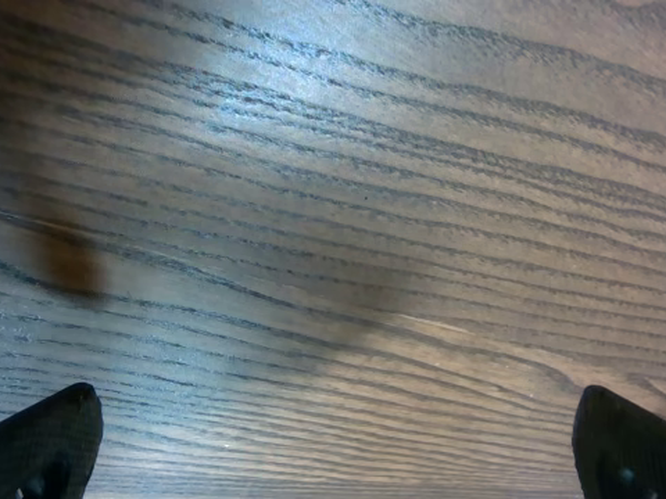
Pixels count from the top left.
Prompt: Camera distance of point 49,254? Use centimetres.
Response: 10cm

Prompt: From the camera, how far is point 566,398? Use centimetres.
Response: 20cm

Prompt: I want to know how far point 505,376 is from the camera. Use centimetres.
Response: 18cm

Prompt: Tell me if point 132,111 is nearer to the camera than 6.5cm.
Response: nope

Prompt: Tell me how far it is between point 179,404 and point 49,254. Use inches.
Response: 2in

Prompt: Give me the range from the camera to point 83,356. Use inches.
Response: 5in

